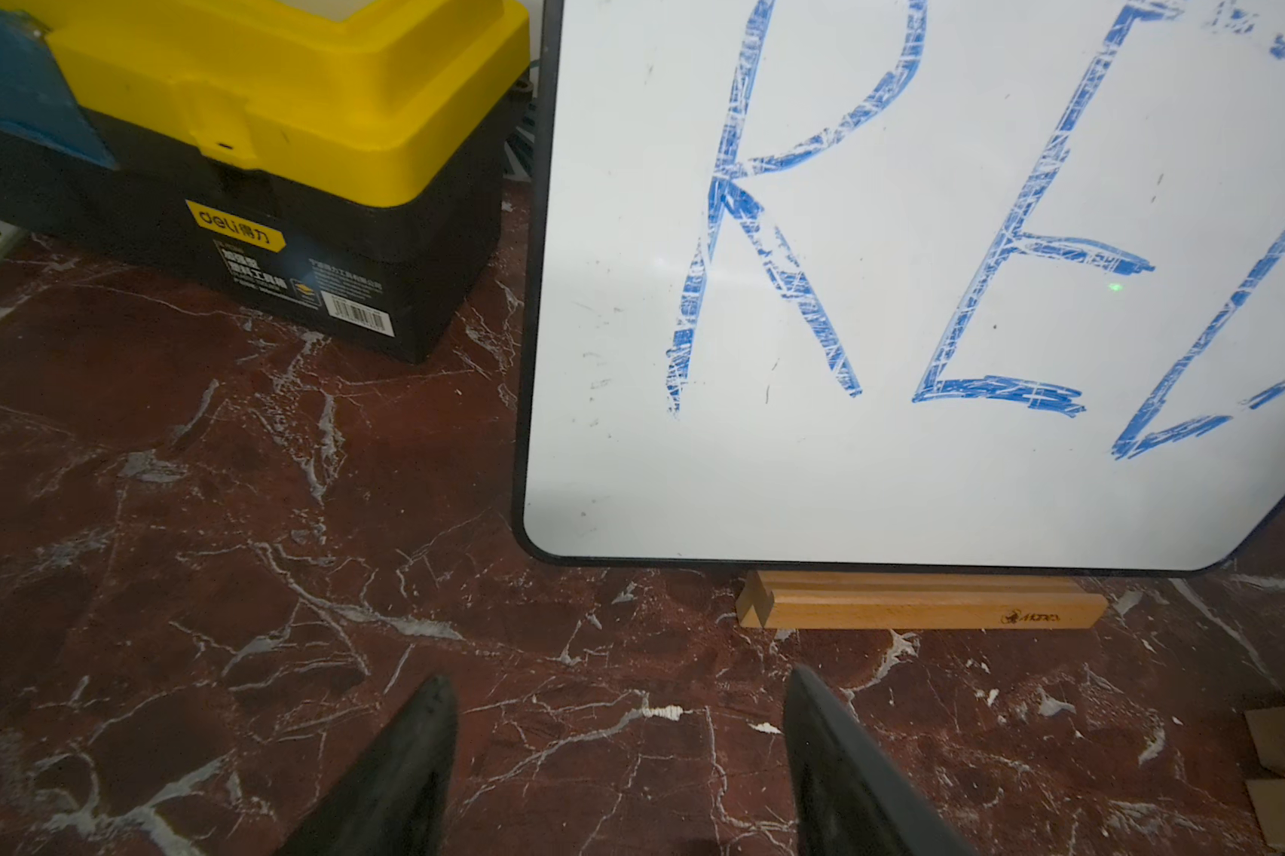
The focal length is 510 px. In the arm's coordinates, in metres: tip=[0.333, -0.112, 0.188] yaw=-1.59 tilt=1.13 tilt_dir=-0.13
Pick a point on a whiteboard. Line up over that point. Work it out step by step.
Whiteboard: at (913, 265)
Where the gripper would land: (528, 762)
Error right in the picture ≈ 0.109 m
Error up in the picture ≈ 0.133 m
Picture right, in the arm's axes = (cos(yaw), sin(yaw)) = (cos(-1.59), sin(-1.59)) = (-0.019, -1.000)
Picture up, in the arm's axes = (-sin(yaw), cos(yaw)) = (1.000, -0.019)
Move = error right · picture right + error up · picture up = 0.109 · (-0.019, -1.000) + 0.133 · (1.000, -0.019) = (0.131, -0.112) m
New position = tip + move = (0.333, -0.112) + (0.131, -0.112) = (0.464, -0.224) m
Length of the move = √(0.131² + (-0.112)²) = 0.172 m
Already lined up (within 0.02 m)? 0.172 ≥ 0.02, so no
